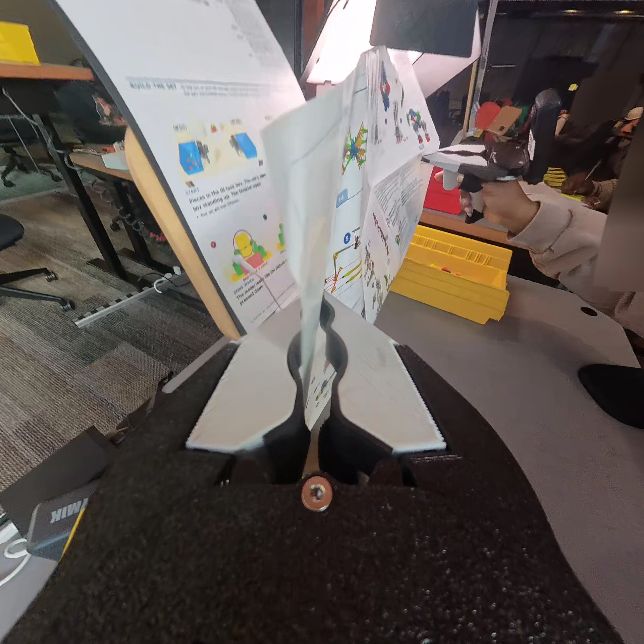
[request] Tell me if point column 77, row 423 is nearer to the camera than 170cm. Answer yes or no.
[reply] Yes.
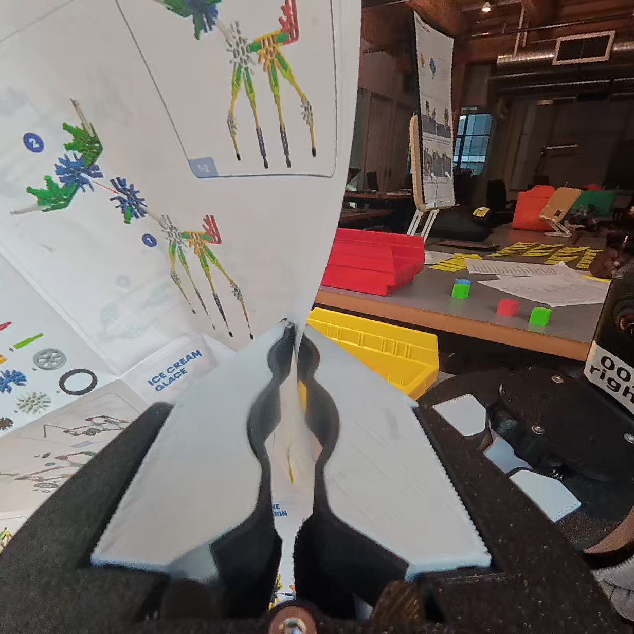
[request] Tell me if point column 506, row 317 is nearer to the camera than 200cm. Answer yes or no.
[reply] Yes.
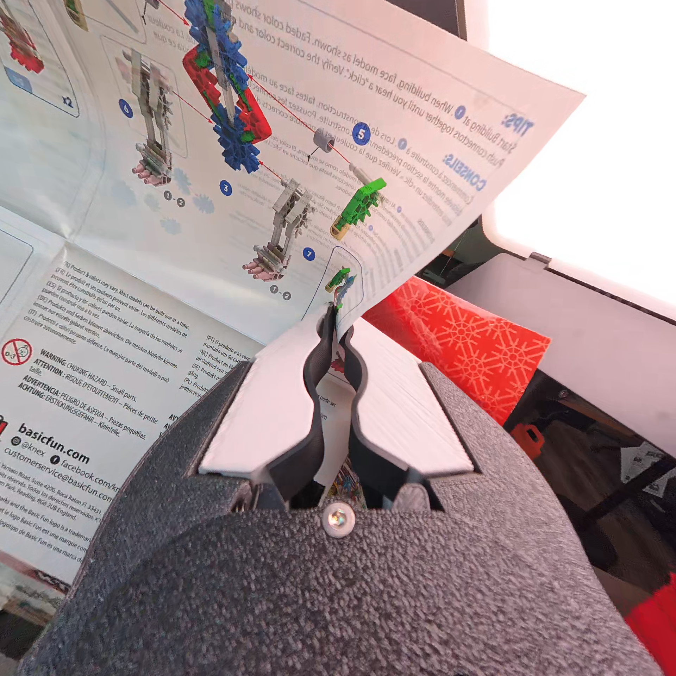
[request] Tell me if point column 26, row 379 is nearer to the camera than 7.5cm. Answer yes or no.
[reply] No.
